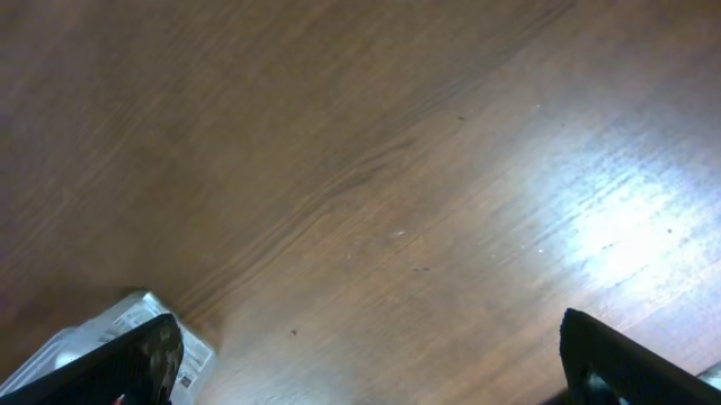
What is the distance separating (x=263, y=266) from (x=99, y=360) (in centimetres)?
30.1

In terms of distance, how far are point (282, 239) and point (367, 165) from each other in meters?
0.11

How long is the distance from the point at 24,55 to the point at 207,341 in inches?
12.64

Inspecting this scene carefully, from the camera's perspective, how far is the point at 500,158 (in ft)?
1.08

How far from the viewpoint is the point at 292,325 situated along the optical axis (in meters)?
0.38

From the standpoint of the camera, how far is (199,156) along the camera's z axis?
13.42 inches

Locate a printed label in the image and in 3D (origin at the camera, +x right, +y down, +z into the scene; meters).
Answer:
(124, 321), at (-0.208, 0.107, 0.324)

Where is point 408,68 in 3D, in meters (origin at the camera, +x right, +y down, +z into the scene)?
(0.044, -0.114, 0.314)

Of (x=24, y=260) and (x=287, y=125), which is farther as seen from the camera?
(x=24, y=260)

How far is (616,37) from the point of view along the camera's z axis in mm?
300

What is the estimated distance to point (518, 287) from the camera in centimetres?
35.8

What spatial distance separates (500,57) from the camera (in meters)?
0.31

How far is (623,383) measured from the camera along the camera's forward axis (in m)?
0.07

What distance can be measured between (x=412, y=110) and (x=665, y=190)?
0.791ft

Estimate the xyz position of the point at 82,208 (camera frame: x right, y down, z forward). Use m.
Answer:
(-0.272, 0.008, 0.359)

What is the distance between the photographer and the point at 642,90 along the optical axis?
0.31 m

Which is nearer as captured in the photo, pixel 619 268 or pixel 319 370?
pixel 619 268

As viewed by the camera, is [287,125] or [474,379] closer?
[287,125]
